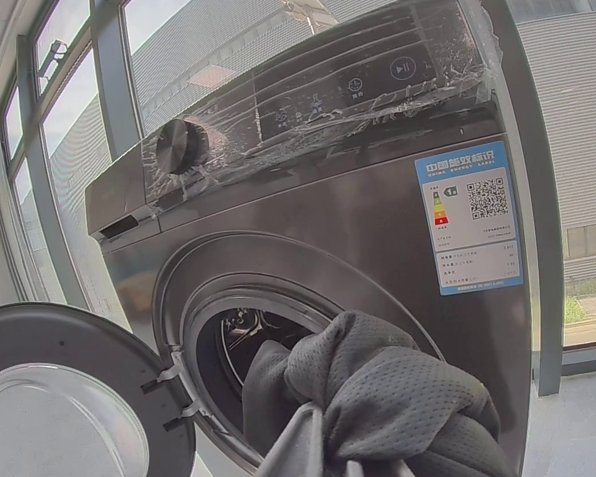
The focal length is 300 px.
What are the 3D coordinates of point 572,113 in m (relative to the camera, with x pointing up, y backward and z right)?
(0.342, -0.560, 0.714)

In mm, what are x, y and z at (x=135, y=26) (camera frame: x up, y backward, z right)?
(1086, -1248, -854)

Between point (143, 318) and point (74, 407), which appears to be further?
point (143, 318)

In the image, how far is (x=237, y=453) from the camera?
0.47 m

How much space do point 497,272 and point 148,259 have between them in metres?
0.42

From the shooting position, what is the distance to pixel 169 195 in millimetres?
336

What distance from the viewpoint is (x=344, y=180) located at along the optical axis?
0.780 feet

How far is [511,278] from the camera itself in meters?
0.19

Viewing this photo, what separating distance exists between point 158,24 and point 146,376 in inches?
58.29

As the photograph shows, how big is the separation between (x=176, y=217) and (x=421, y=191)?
27.4 cm

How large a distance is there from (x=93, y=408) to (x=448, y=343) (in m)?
0.47

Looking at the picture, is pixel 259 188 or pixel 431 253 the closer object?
pixel 431 253

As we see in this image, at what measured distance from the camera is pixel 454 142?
0.629 feet

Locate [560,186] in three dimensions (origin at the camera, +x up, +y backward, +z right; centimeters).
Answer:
(15.0, -62.7, 71.0)

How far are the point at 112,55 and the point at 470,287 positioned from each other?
1.78m

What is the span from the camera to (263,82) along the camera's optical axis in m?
0.25

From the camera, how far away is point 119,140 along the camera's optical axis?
126.4 cm

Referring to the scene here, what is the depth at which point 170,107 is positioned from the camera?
1.22 metres

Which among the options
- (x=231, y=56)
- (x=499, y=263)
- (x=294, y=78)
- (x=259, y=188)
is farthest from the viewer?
(x=231, y=56)

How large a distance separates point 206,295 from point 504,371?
0.34 metres

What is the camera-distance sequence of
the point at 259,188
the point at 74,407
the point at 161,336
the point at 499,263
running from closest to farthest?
the point at 499,263 < the point at 259,188 < the point at 74,407 < the point at 161,336

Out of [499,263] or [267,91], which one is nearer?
[499,263]

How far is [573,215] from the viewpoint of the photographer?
2.040 ft
